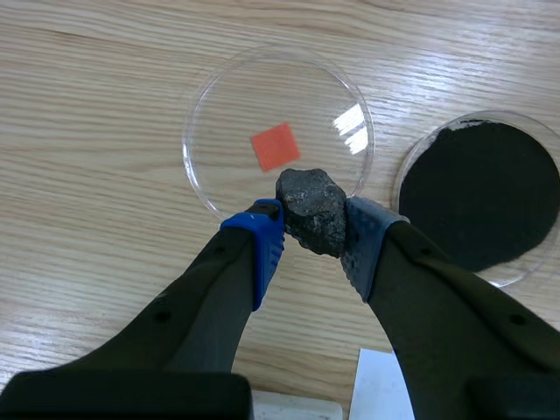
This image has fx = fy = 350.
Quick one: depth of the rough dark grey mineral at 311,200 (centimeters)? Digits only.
14.1
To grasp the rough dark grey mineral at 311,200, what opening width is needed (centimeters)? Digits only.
2.4
